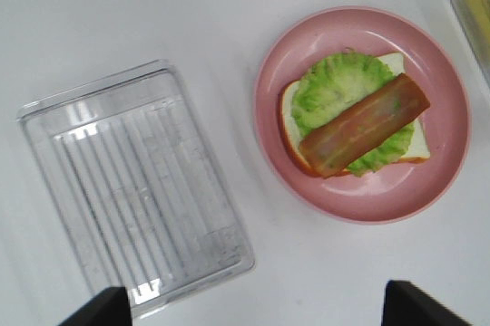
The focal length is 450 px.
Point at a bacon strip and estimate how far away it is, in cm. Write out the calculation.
Position in the image: (333, 145)
Endpoints: (308, 163), (419, 88)
Size in the image = sqrt((419 - 308)**2 + (163 - 88)**2) = 134 px
True size ~ 12.3 cm
Distance from the camera = focal length * true size / size in the image = 450 * 12.3 / 134 = 41.3 cm
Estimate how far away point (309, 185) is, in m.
0.42
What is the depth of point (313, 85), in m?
0.41
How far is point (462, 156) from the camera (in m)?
0.42
